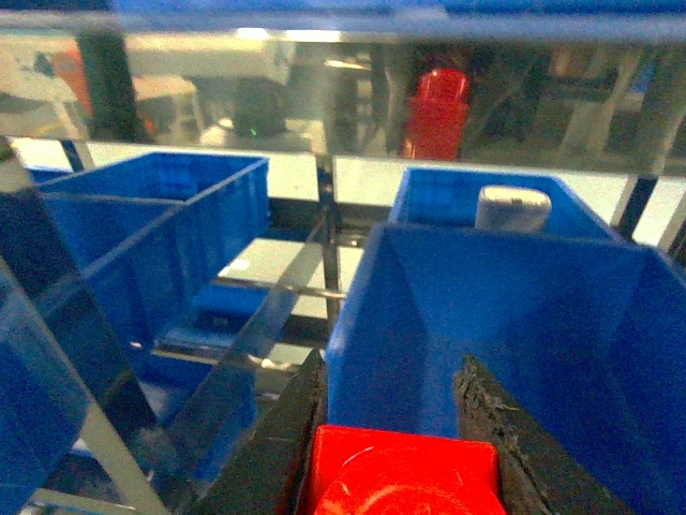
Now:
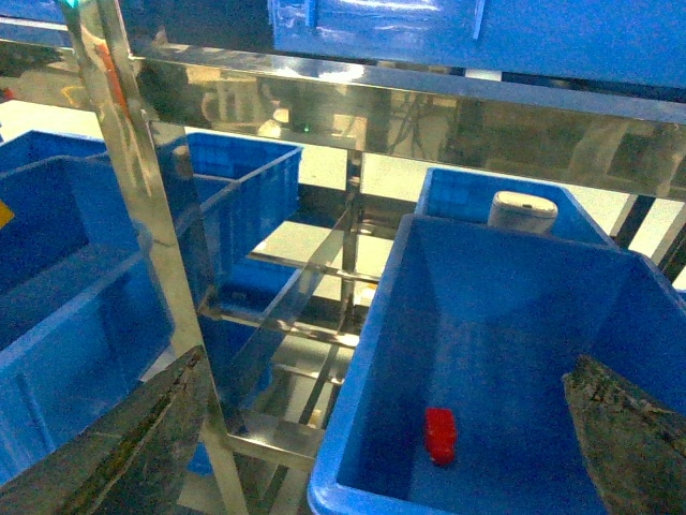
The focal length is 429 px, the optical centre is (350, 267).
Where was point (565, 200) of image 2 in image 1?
[558, 190]
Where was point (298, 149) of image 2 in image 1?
[264, 160]
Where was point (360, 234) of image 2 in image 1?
[342, 247]
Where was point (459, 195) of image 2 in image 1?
[442, 195]
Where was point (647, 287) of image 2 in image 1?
[666, 283]
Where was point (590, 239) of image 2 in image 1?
[591, 234]
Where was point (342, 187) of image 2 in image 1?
[316, 197]
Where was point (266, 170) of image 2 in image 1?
[225, 186]
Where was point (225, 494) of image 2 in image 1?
out of view
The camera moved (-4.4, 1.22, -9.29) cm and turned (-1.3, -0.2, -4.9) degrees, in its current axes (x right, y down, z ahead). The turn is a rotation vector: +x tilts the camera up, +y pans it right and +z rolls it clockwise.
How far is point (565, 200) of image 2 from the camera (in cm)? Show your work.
Match in image 1: (558, 190)
Lens distortion: small
Without the rotation = (558, 190) rotated by (1.3, 0.2, 4.9) degrees = (567, 198)
Shift in x = 567 - 565 = 2 px, too small to triangulate
Estimated depth ≈ 91.8 cm
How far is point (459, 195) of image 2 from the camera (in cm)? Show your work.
Match in image 1: (442, 195)
Lens distortion: small
Without the rotation = (442, 195) rotated by (1.3, 0.2, 4.9) degrees = (450, 193)
Shift in x = 450 - 459 = -9 px, too small to triangulate
Estimated depth ≈ 104.3 cm
